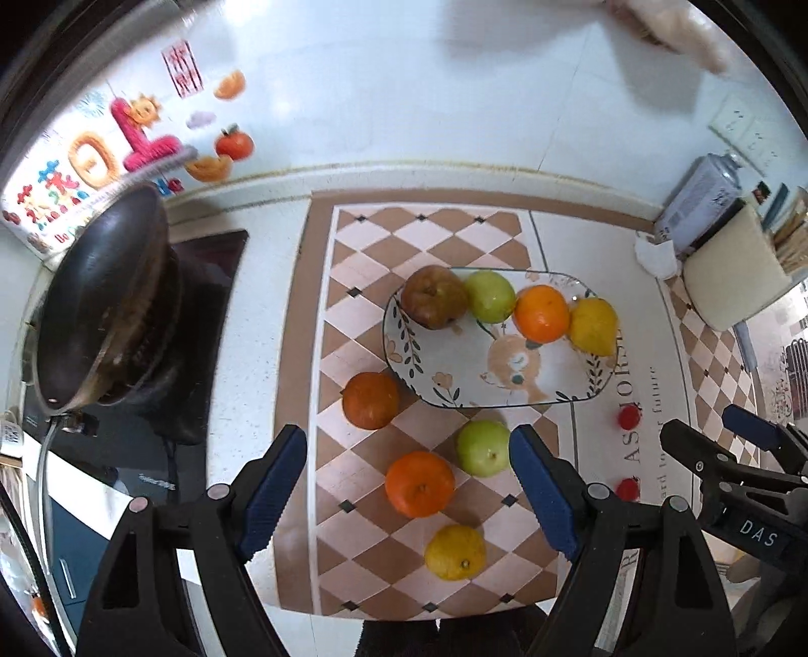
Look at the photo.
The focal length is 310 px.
Q: If someone slid the green apple located at (484,438) over to the dark red apple located at (433,295), would it travel up or down in the frame?
A: up
Q: At a 4.4 inches opening, is the dark red apple located at (433,295) narrow enough for the gripper fingers?
A: yep
Q: Right or left? Which way must the small orange located at (540,313) be moved for it to appear horizontally centred in the photo?
A: left
